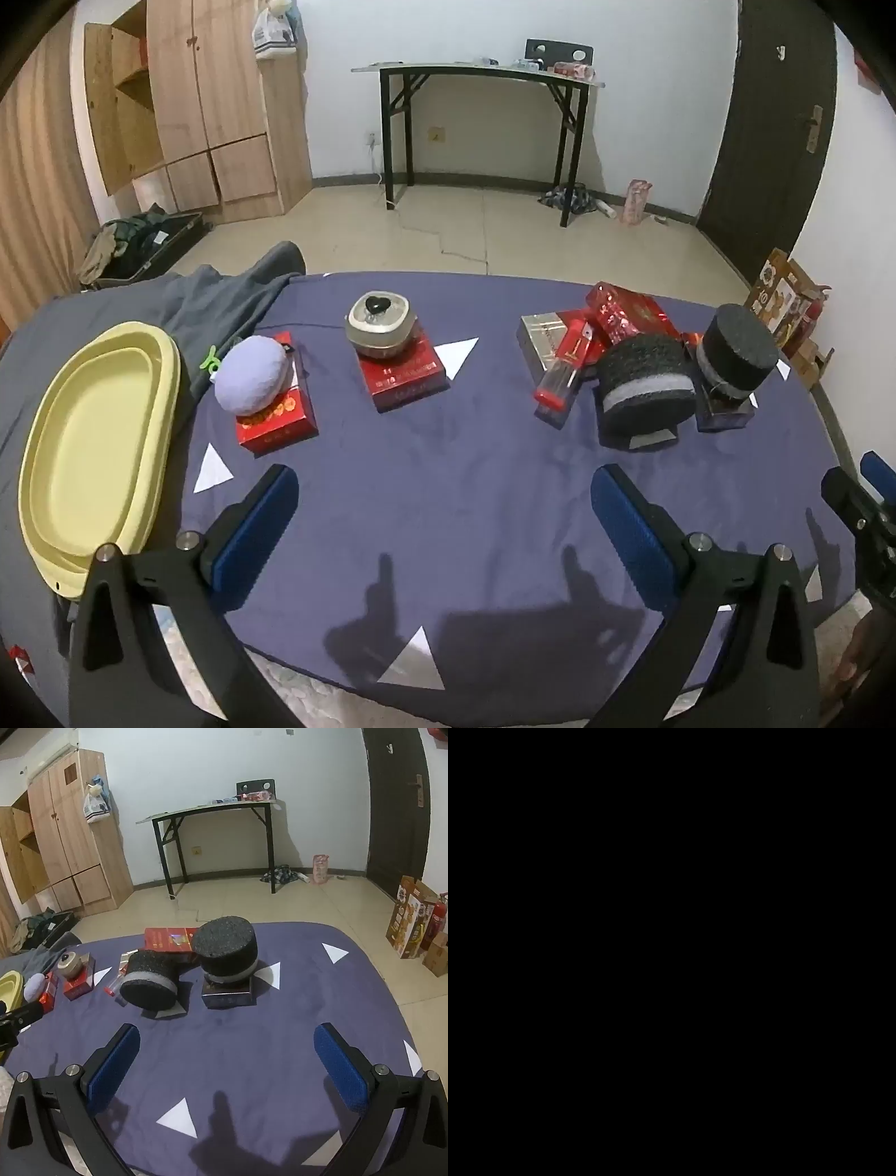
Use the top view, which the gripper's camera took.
Check: pixel x=296, y=601 nearer than 4 inches to camera? Reply YES or NO. -> NO
Depth reading at the upright black foam cylinder at x=735, y=349? Reply in plain English. -> The photo places the upright black foam cylinder at x=735, y=349 at a depth of 7.4 inches.
Pixel x=374, y=99 or the purple cloth at x=475, y=493, which one's closer? Reply in plain English. -> Comparing the purple cloth at x=475, y=493 and pixel x=374, y=99, the smaller distance from the camera belongs to the purple cloth at x=475, y=493.
What's the distance between the dark box at x=722, y=412 and the purple cloth at x=475, y=493? Reply in plain English. -> As the crow flies, the dark box at x=722, y=412 to the purple cloth at x=475, y=493 is 8.2 inches.
Looking at this photo, what's the depth of the red box at x=277, y=421? Reply in plain English. -> The distance between the lens and the red box at x=277, y=421 is 7.4 inches.
